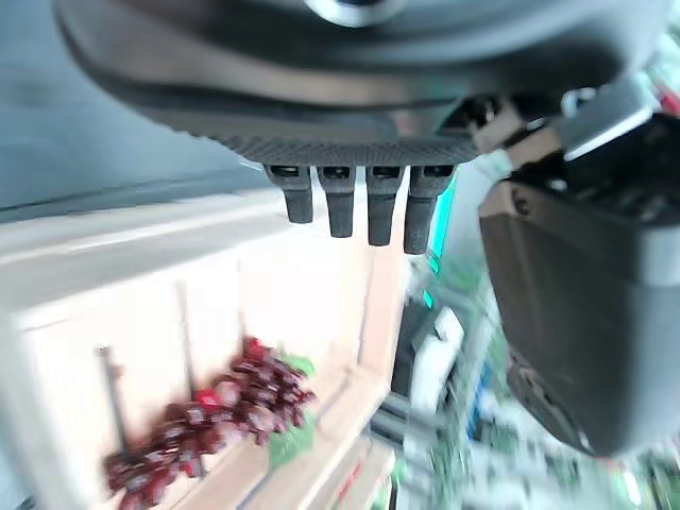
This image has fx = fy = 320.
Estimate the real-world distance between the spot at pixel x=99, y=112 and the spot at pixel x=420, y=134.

I'd say 29.3 cm.

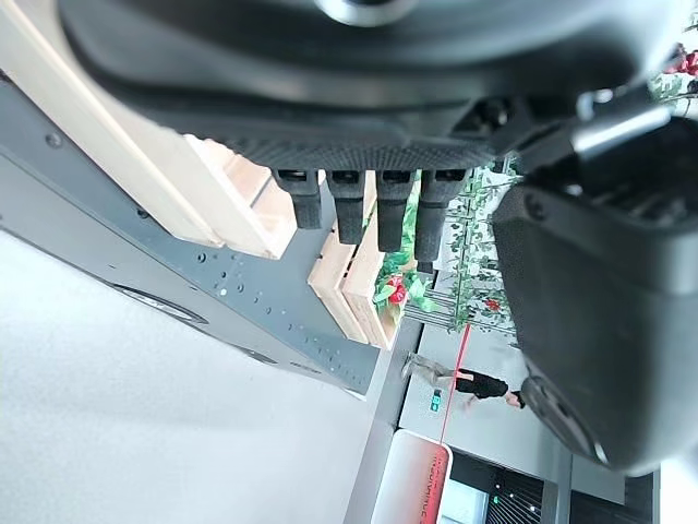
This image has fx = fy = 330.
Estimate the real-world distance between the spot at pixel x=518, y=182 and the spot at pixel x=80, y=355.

I'd say 94.9 cm.

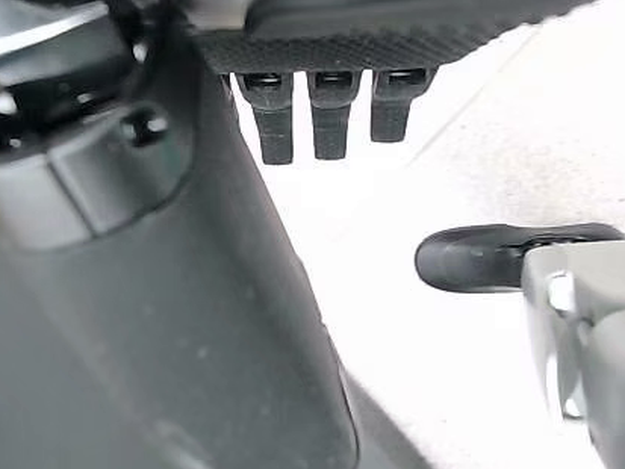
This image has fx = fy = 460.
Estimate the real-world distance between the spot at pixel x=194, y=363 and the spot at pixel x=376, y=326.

I'd say 49.3 cm.

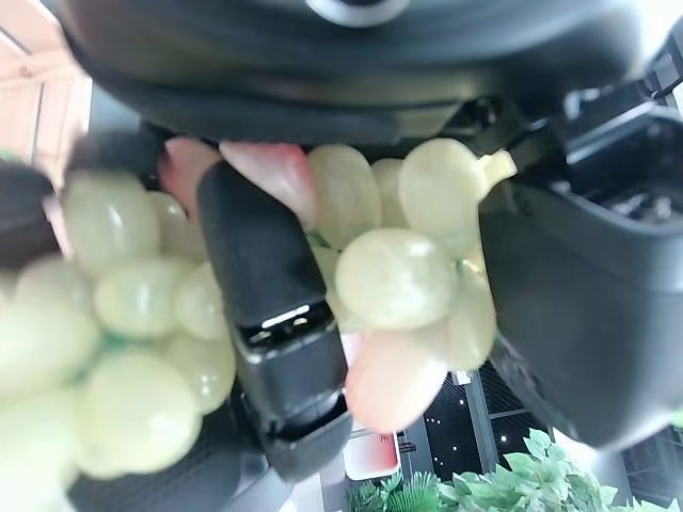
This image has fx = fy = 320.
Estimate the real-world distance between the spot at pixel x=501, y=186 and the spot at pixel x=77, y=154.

I'd say 11.3 cm.

